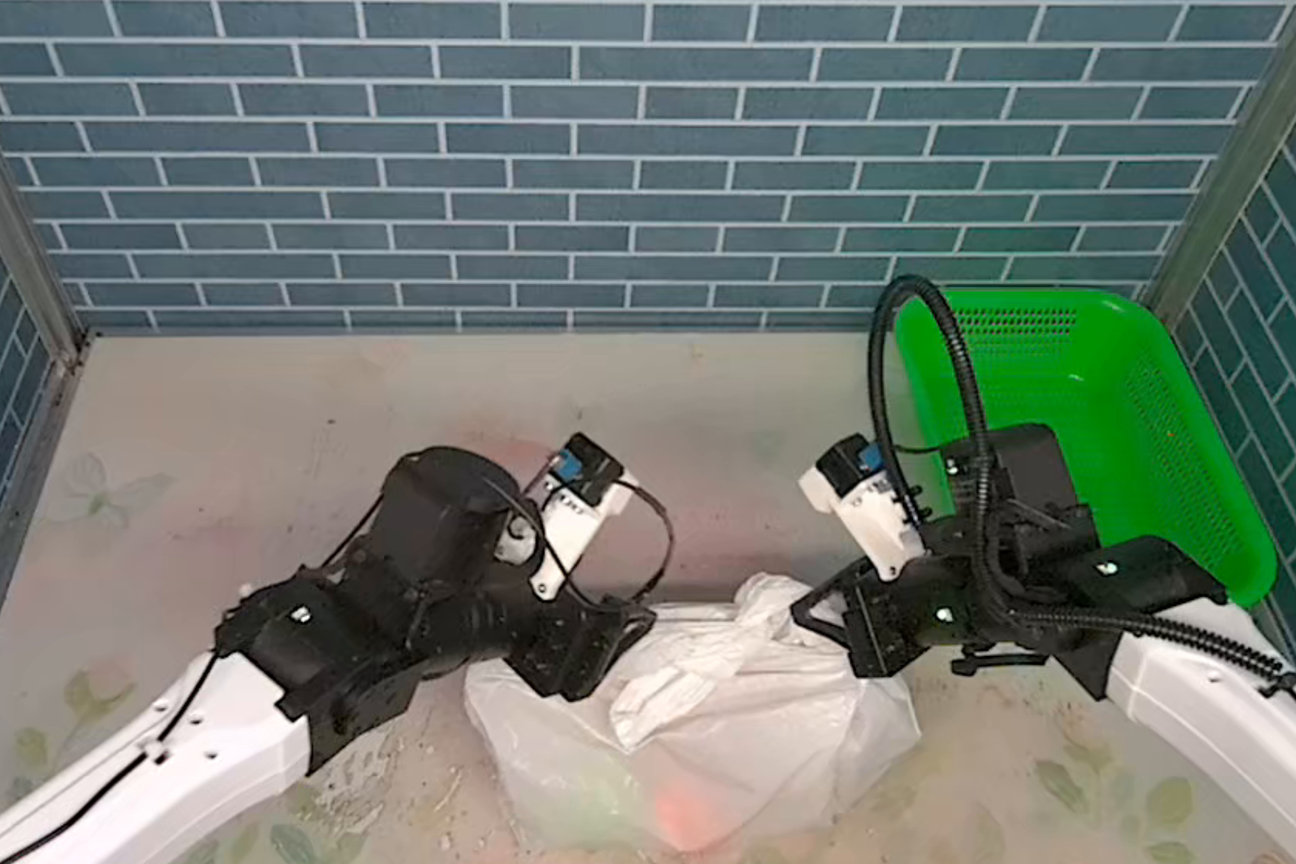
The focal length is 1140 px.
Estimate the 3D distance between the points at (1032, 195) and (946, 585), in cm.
61.4
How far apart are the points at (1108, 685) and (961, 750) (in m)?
0.387
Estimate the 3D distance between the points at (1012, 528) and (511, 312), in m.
0.729
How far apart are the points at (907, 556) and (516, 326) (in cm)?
64.0
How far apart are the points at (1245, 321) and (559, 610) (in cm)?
83.3
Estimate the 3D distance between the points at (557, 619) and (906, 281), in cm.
28.2
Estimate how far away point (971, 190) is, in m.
1.140
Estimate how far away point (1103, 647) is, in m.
0.572
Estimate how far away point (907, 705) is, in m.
0.832
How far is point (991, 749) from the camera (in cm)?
93.9
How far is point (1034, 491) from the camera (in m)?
0.640
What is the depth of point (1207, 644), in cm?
52.2
